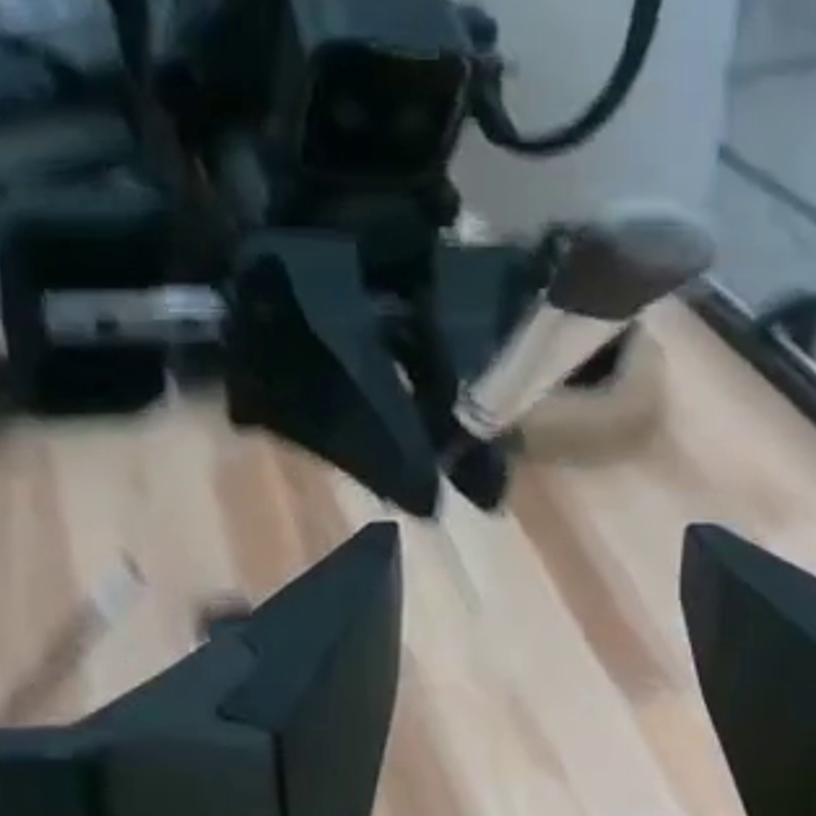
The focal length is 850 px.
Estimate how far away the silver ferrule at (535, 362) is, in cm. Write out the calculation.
Actual size ≈ 1.1 cm
Edge pixels: (513, 336), (555, 385)
Size in the image = √((555 - 513)² + (385 - 336)²) = 65 px
Depth = focal length × actual size / size in the image = 850 × 1.1 / 65 = 14.4 cm
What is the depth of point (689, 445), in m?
0.574
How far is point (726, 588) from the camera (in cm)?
9.0
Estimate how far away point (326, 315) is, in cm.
19.5
